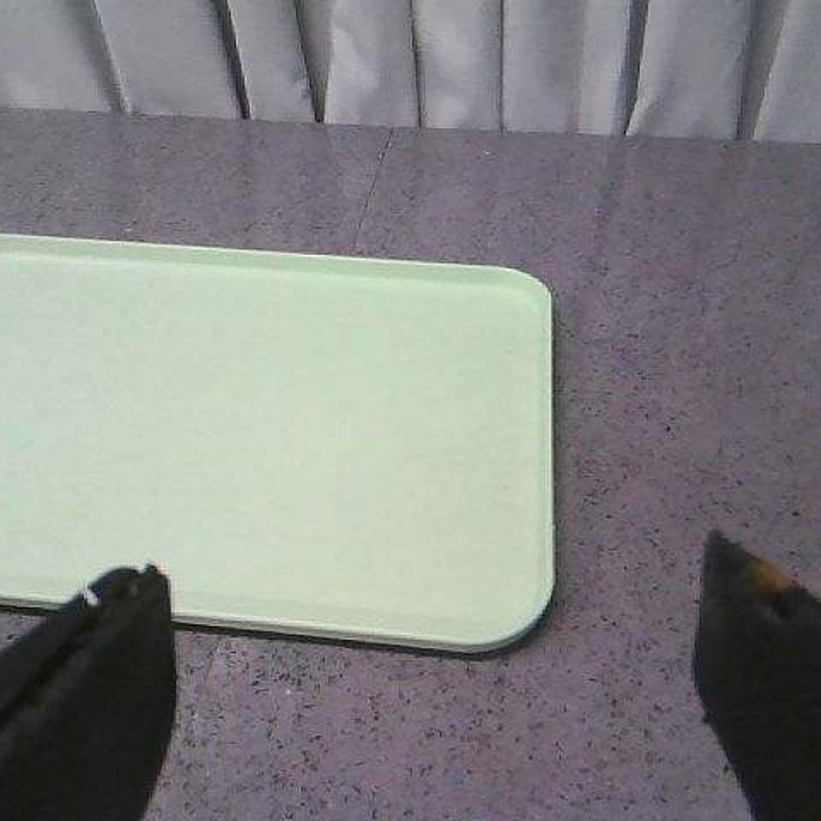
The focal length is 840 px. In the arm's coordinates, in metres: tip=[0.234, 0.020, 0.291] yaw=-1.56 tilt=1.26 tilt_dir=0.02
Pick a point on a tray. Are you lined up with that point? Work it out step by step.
Tray: at (312, 435)
Where the gripper would land if it went straight down: below the image
Gap right in the image ≈ -0.060 m
Gap up in the image ≈ 0.239 m
Image right, in the arm's axes = (cos(yaw), sin(yaw)) = (cos(-1.56), sin(-1.56)) = (0.011, -1.000)
Image up, in the arm's axes = (-sin(yaw), cos(yaw)) = (1.000, 0.011)
Move = gap right × image right + gap up × image up = -0.060 × (0.011, -1.000) + 0.239 × (1.000, 0.011) = (0.238, 0.063) m
Goal = tip + move = (0.234, 0.020) + (0.238, 0.063) = (0.472, 0.083) m
Length of the move = √(0.238² + 0.063²) = 0.246 m
Lined up (within 0.02 m)? 0.246 ≥ 0.02, so no
